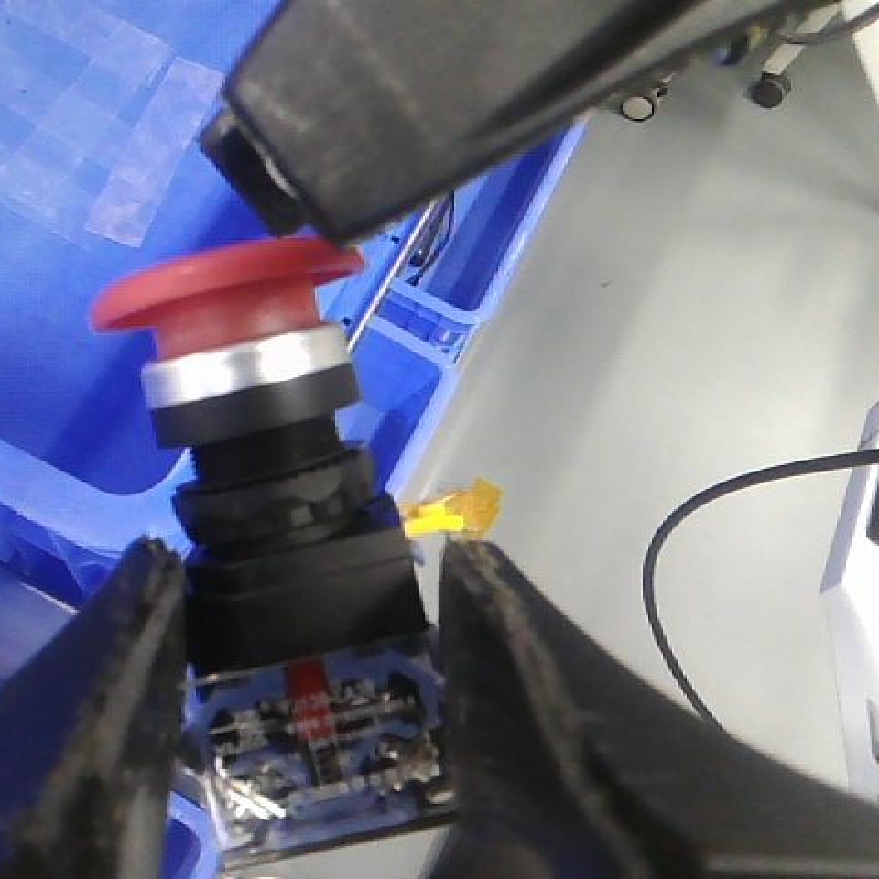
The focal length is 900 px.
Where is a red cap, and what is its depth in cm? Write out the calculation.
Position in the image: (235, 293)
Edge pixels: (94, 325), (363, 266)
Size in pixels = sqrt((363 - 94)**2 + (325 - 266)**2) = 275 px
True size ~ 3.7 cm
Distance from the camera = focal length * true size / size in pixels = 900 * 3.7 / 275 = 12.1 cm
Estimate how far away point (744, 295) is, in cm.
150.3
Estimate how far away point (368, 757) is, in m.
0.11
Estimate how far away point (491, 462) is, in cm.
136.7
